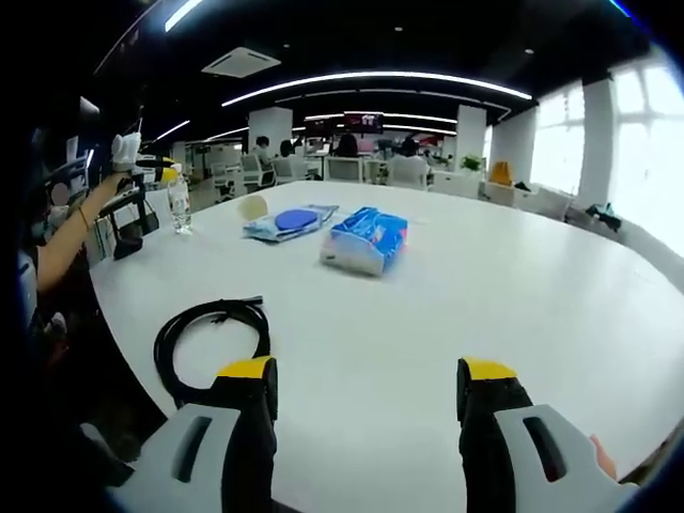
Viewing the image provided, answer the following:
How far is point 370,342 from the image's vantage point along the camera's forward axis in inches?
8.06

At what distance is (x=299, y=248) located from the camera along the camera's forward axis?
15.61 inches

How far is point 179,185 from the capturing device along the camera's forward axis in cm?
42.1

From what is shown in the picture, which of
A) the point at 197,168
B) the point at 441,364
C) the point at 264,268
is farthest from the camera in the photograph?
the point at 197,168

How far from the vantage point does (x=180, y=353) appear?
6.27 inches

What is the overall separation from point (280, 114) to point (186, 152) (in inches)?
104.00

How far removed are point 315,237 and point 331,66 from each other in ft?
14.12

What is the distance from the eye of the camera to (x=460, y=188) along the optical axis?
286.0 cm

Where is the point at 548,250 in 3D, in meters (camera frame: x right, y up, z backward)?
(0.515, 0.023, -0.443)

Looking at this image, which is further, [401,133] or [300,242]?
[401,133]

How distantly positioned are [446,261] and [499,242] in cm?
22.2

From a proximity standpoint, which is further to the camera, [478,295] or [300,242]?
[300,242]

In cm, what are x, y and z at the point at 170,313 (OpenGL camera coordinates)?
(-23.9, -7.0, -20.8)

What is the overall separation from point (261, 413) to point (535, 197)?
3056 millimetres

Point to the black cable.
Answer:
(210, 329)

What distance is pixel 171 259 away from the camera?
0.34 meters

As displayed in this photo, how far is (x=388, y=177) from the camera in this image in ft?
9.09

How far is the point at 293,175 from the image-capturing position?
3243 mm
